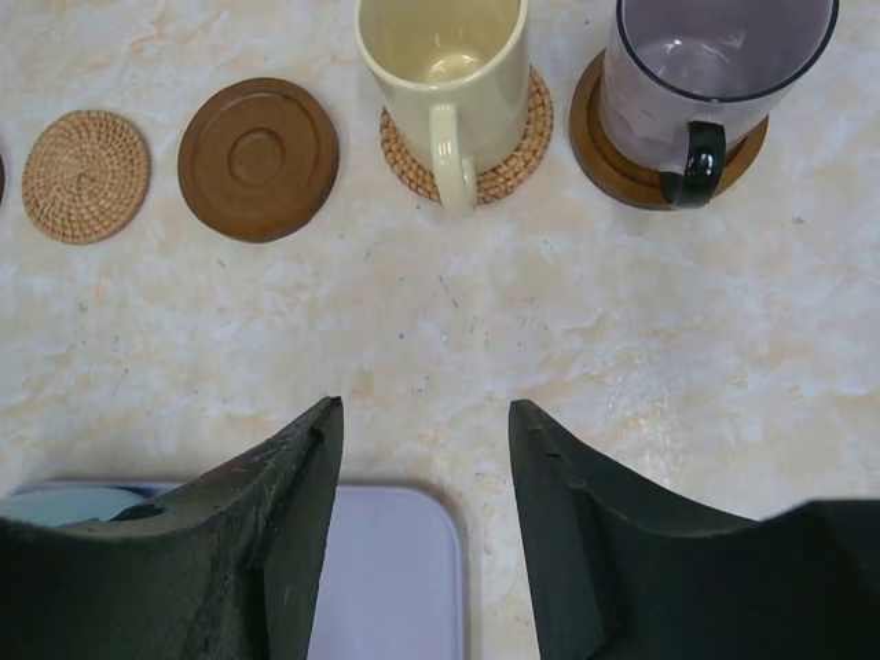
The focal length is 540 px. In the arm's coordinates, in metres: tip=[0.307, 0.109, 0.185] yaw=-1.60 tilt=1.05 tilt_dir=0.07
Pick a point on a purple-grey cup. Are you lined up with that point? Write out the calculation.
Purple-grey cup: at (715, 68)
Where the gripper would land if it went straight down: (481, 418)
Offset right in the picture ≈ 0.135 m
Offset up in the picture ≈ 0.192 m
Picture right, in the arm's axes = (cos(yaw), sin(yaw)) = (cos(-1.60), sin(-1.60)) = (-0.029, -1.000)
Picture up, in the arm's axes = (-sin(yaw), cos(yaw)) = (1.000, -0.029)
Move = offset right * picture right + offset up * picture up = 0.135 * (-0.029, -1.000) + 0.192 * (1.000, -0.029) = (0.188, -0.141) m
Target = tip + move = (0.307, 0.109) + (0.188, -0.141) = (0.495, -0.032) m
Distance to move = sqrt(0.188^2 + (-0.141)^2) = 0.235 m
Lined up (within 0.02 m)? 0.235 >= 0.02, so no
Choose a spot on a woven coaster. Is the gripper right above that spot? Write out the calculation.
Woven coaster: at (520, 154)
Where the gripper would land if it went straight down: (481, 418)
Offset right in the picture ≈ 0.026 m
Offset up in the picture ≈ 0.158 m
Picture right, in the arm's axes = (cos(yaw), sin(yaw)) = (cos(-1.60), sin(-1.60)) = (-0.029, -1.000)
Picture up, in the arm's axes = (-sin(yaw), cos(yaw)) = (1.000, -0.029)
Move = offset right * picture right + offset up * picture up = 0.026 * (-0.029, -1.000) + 0.158 * (1.000, -0.029) = (0.157, -0.031) m
Target = tip + move = (0.307, 0.109) + (0.157, -0.031) = (0.464, 0.078) m
Distance to move = sqrt(0.157^2 + (-0.031)^2) = 0.160 m
Lined up (within 0.02 m)? 0.160 >= 0.02, so no
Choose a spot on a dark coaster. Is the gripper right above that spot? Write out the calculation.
Dark coaster: at (601, 139)
Where the gripper would land if it went straight down: (481, 418)
Offset right in the picture ≈ 0.073 m
Offset up in the picture ≈ 0.159 m
Picture right, in the arm's axes = (cos(yaw), sin(yaw)) = (cos(-1.60), sin(-1.60)) = (-0.029, -1.000)
Picture up, in the arm's axes = (-sin(yaw), cos(yaw)) = (1.000, -0.029)
Move = offset right * picture right + offset up * picture up = 0.073 * (-0.029, -1.000) + 0.159 * (1.000, -0.029) = (0.157, -0.078) m
Target = tip + move = (0.307, 0.109) + (0.157, -0.078) = (0.464, 0.031) m
Distance to move = sqrt(0.157^2 + (-0.078)^2) = 0.175 m
Lined up (within 0.02 m)? 0.175 >= 0.02, so no
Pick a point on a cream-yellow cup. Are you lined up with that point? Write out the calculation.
Cream-yellow cup: at (442, 63)
Where the gripper would land if it went straight down: (481, 418)
Offset right in the picture ≈ -0.018 m
Offset up in the picture ≈ 0.212 m
Picture right, in the arm's axes = (cos(yaw), sin(yaw)) = (cos(-1.60), sin(-1.60)) = (-0.029, -1.000)
Picture up, in the arm's axes = (-sin(yaw), cos(yaw)) = (1.000, -0.029)
Move = offset right * picture right + offset up * picture up = -0.018 * (-0.029, -1.000) + 0.212 * (1.000, -0.029) = (0.213, 0.012) m
Target = tip + move = (0.307, 0.109) + (0.213, 0.012) = (0.520, 0.121) m
Distance to move = sqrt(0.213^2 + 0.012^2) = 0.213 m
Lined up (within 0.02 m)? 0.213 >= 0.02, so no
